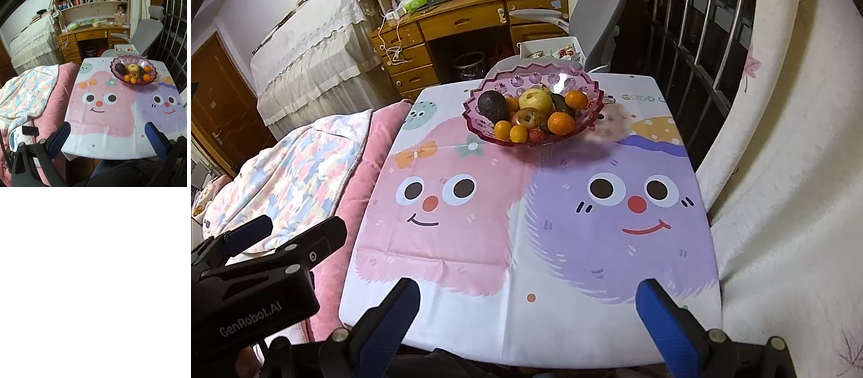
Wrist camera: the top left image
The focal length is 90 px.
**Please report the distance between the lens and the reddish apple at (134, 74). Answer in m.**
Approximately 0.443 metres.

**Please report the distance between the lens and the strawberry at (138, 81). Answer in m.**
Approximately 0.413 metres.

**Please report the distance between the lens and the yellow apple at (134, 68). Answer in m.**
Approximately 0.470 metres.

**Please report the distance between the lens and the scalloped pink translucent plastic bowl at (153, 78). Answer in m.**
Approximately 0.412 metres.

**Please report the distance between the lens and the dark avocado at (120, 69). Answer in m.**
Approximately 0.452 metres.

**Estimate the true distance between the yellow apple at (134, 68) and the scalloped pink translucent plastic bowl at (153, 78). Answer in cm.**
Approximately 12.7 centimetres.

